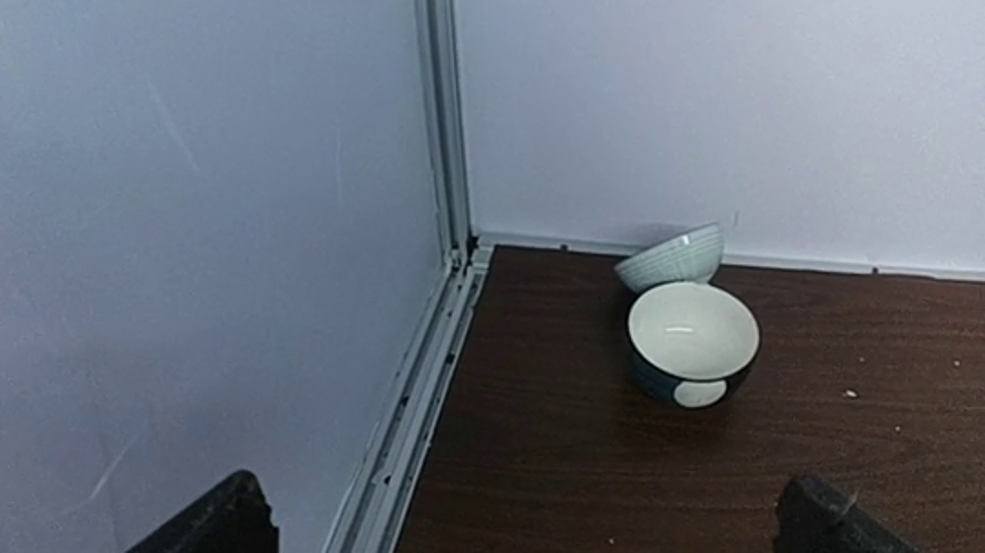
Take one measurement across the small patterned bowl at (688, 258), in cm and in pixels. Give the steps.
Physical span ≈ 9.8 cm
Edges: (626, 286), (722, 246)
Span in pixels = √((722 − 626)² + (286 − 246)²) = 104 px
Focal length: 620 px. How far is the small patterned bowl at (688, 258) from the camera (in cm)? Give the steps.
Depth = focal length × physical span / span in pixels = 620 × 9.8 / 104 = 58.4 cm
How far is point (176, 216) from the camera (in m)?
0.256
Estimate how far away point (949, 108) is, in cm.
53.0
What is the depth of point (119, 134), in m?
0.215
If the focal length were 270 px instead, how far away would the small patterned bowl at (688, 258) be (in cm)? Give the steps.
Depth = focal length × physical span / span in pixels = 270 × 9.8 / 104 = 25.4 cm
